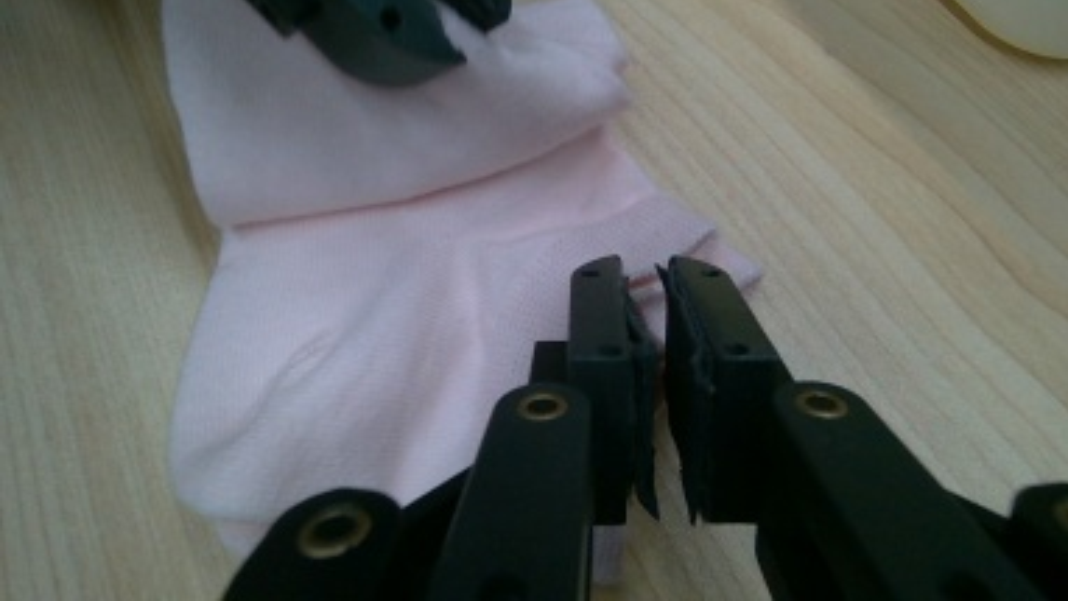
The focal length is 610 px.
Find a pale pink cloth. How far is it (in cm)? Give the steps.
Pixel: (412, 205)
Endpoints: (222, 248), (716, 242)
Apparent size = sqrt((716 - 222)^2 + (248 - 242)^2) = 494 px
True size: about 8.7 cm
Distance = focal length * true size / apparent size = 610 * 8.7 / 494 = 10.7 cm
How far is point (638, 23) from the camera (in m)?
0.152
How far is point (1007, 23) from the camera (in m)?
0.149
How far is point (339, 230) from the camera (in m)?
0.103
